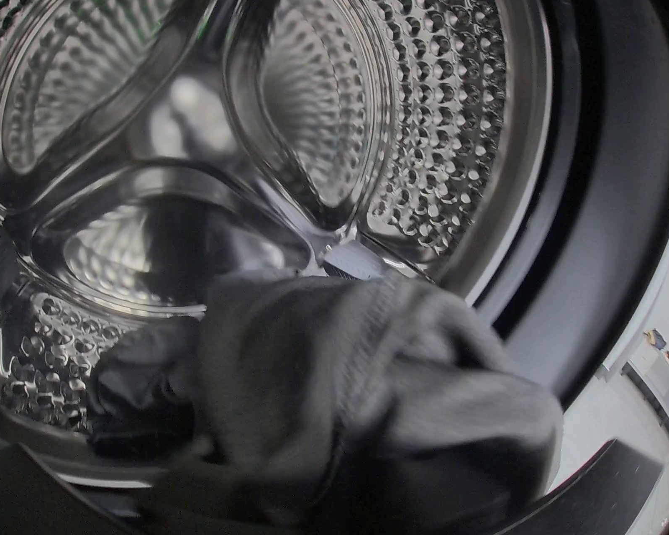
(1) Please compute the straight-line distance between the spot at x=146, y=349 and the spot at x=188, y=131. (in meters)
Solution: 0.195
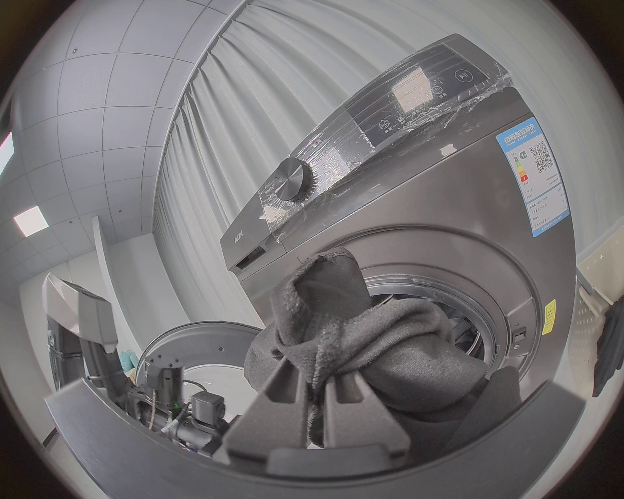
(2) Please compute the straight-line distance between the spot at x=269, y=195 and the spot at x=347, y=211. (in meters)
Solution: 0.137
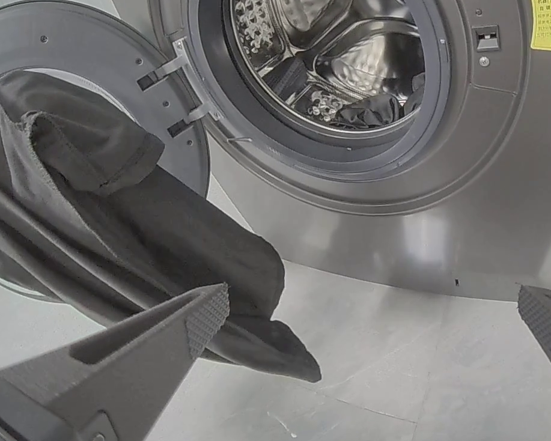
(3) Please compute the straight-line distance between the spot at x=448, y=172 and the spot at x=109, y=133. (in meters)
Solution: 0.328
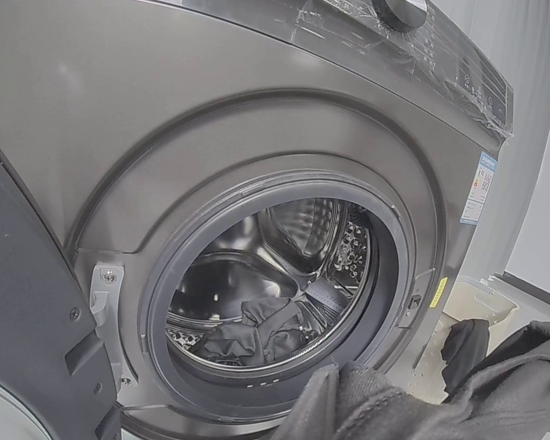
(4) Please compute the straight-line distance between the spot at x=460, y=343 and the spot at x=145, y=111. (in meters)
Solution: 0.720
